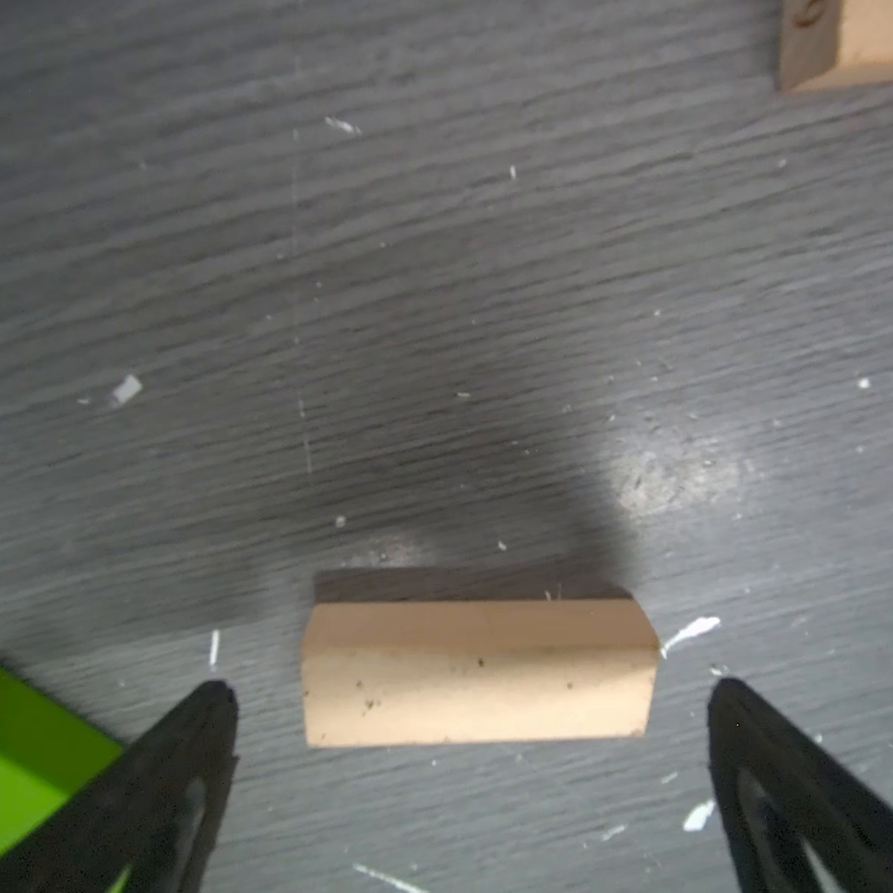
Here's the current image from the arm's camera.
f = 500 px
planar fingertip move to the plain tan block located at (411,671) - left: 1 centimeter / up: 0 centimeters
